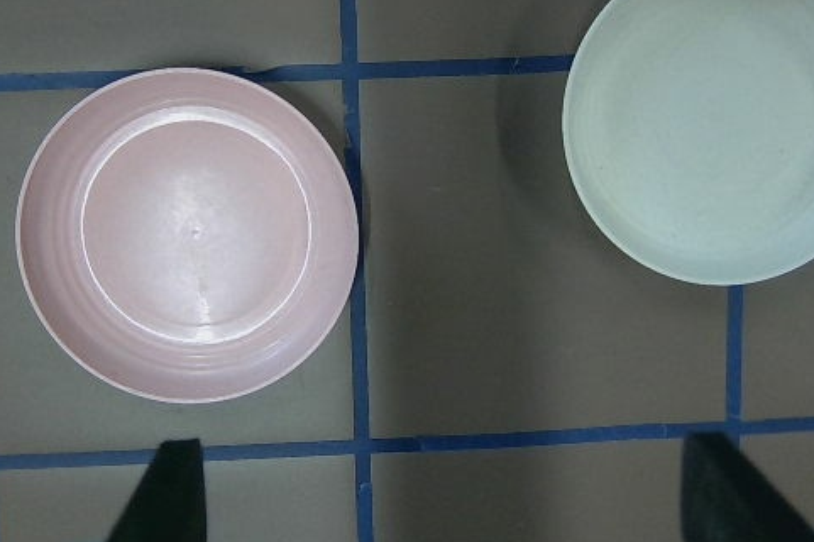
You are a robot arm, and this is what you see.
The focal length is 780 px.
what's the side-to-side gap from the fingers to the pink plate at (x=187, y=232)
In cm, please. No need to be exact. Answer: left by 13 centimeters
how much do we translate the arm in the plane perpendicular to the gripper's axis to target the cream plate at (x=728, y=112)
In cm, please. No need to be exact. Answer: right by 20 centimeters and up by 6 centimeters
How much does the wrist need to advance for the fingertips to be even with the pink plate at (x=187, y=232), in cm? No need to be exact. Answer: 33 centimeters
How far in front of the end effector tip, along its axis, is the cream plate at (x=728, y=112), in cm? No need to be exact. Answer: 33 centimeters
